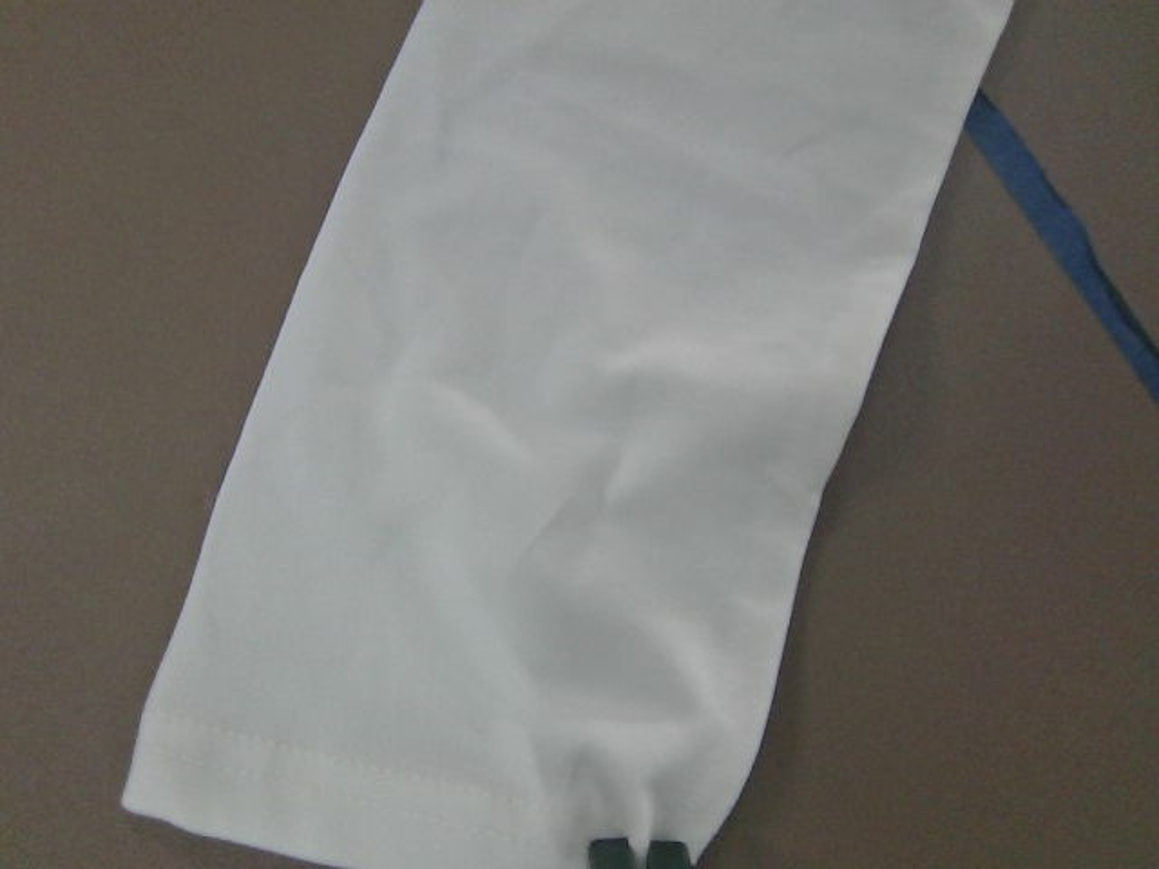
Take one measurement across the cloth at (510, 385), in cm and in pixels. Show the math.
Physical size ≈ 12.3 cm
Endpoints: (290, 310), (820, 491)
Apparent size = √((820 − 290)² + (491 − 310)²) = 560 px
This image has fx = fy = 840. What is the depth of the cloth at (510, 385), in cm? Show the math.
Distance = focal length × physical size ÷ apparent size = 840 × 12.3 ÷ 560 = 18.4 cm
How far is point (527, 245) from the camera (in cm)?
19.2
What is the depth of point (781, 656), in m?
0.168
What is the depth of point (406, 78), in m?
0.203
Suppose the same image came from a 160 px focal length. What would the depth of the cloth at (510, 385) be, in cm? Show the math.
Distance = focal length × physical size ÷ apparent size = 160 × 12.3 ÷ 560 = 3.5 cm
